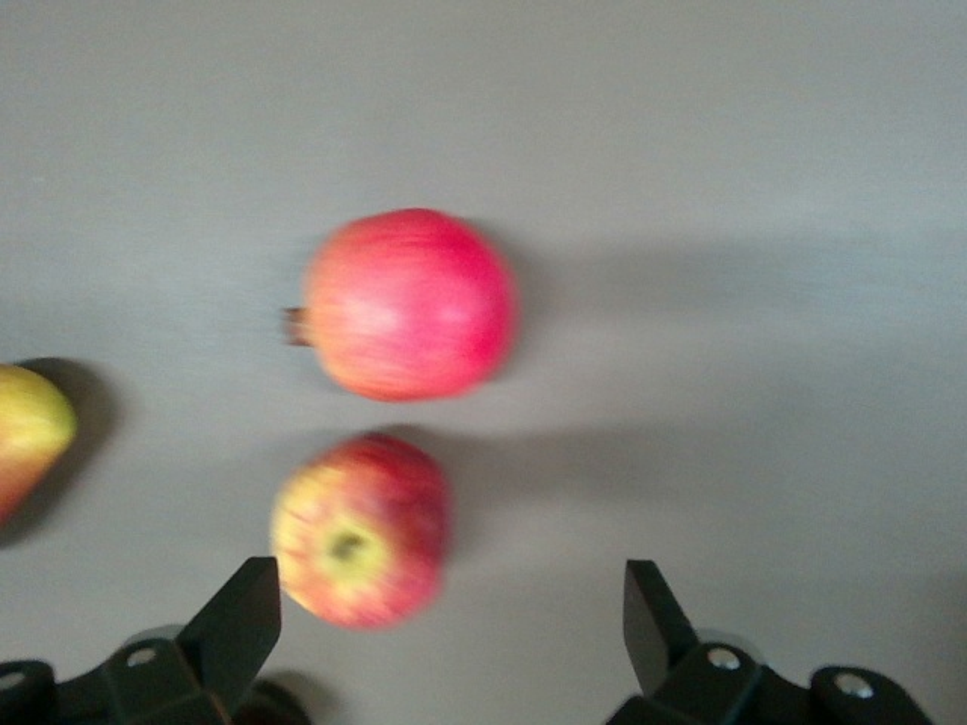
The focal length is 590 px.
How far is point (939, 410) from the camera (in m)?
0.257
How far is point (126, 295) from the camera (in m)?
0.263
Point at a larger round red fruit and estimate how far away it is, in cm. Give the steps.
Location: (408, 302)
Endpoints: (330, 239), (487, 380)
Size in pixels = √((487 - 330)² + (380 - 239)²) = 211 px
Real size ≈ 7.4 cm
Distance from the camera = focal length · real size / size in pixels = 590 · 7.4 / 211 = 20.7 cm
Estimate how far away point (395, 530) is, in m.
0.206
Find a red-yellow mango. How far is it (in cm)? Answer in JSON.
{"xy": [27, 438], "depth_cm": 23.3}
